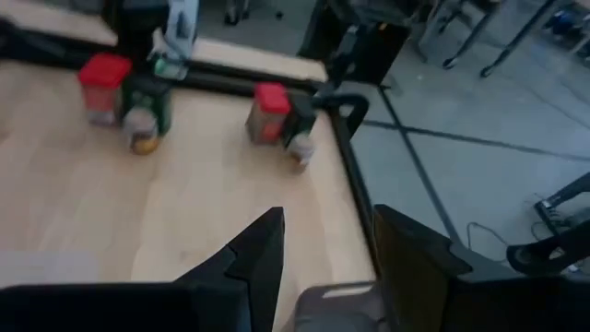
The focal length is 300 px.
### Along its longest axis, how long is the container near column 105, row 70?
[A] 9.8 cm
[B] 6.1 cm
[A] 9.8 cm

